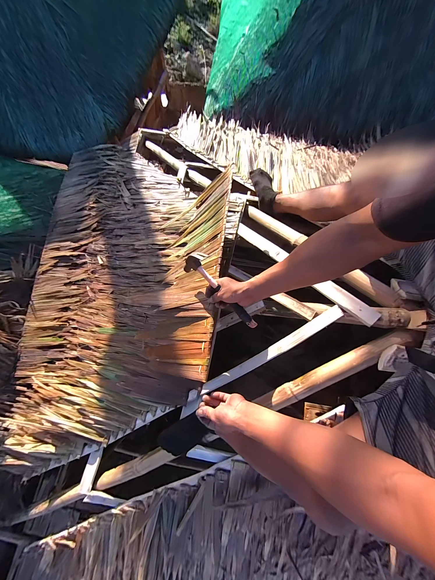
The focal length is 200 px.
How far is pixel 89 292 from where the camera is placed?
1.235 meters

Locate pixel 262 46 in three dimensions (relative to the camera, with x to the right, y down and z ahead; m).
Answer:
(0.413, -2.248, 1.809)

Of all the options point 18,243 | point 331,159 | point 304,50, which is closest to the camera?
point 331,159

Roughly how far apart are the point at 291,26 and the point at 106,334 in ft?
9.411

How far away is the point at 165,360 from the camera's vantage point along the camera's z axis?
634mm

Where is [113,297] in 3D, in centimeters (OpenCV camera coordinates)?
(-57.9, 4.0, 109.4)

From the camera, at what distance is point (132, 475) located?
78.5cm

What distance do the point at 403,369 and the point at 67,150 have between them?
9.469 feet

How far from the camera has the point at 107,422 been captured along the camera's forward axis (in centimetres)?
85.4

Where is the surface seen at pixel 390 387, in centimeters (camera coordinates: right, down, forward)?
(33.5, 18.9, 37.8)

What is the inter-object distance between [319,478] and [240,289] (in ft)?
1.084

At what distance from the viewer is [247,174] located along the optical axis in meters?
1.093

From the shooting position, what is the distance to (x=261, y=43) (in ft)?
5.933

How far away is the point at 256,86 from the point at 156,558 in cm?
318.7

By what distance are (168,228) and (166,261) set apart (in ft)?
0.712

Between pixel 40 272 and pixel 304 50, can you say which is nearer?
pixel 40 272

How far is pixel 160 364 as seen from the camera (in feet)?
2.132

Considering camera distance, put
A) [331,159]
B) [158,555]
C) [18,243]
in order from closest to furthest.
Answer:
[158,555] → [331,159] → [18,243]

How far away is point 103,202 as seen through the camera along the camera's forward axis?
4.668 feet

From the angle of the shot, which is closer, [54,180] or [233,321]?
[233,321]

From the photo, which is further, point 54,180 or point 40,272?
point 54,180

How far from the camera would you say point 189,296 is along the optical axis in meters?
0.596

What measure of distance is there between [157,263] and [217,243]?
1.566ft
